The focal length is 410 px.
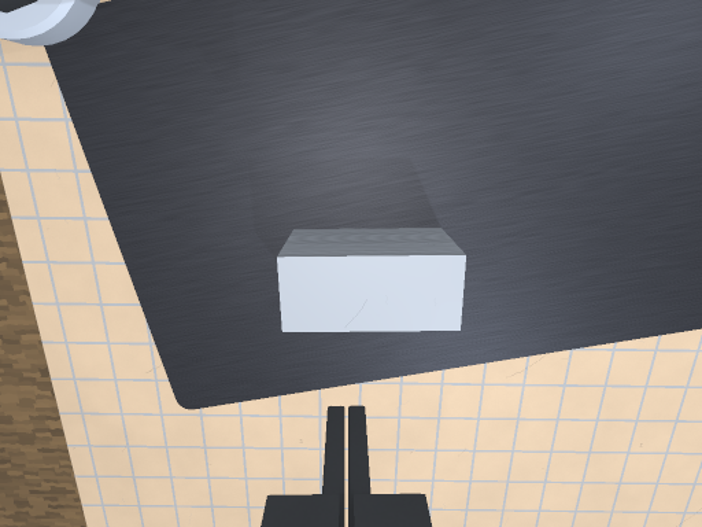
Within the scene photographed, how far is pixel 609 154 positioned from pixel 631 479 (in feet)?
0.843

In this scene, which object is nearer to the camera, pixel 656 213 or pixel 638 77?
pixel 638 77

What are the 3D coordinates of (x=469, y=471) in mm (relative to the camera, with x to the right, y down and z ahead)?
(93, 163, 320)

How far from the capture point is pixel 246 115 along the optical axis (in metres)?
0.240

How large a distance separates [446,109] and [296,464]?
0.912ft

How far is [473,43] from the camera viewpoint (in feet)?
0.748

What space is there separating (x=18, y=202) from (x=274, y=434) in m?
0.233

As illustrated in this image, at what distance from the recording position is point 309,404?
0.991 ft

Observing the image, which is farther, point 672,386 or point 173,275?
point 672,386

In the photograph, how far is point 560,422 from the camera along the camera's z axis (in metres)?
0.306

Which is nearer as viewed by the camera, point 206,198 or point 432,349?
point 206,198

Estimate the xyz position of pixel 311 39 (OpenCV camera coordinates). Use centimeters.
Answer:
(-2.2, -12.5, 22.8)

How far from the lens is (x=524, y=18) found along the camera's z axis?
0.224 meters

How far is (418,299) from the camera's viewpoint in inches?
8.25

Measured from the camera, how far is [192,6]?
0.223 metres

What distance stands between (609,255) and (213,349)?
274mm

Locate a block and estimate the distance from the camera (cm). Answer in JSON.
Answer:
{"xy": [370, 280], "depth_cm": 20.6}

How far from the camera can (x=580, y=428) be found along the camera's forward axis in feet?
1.010
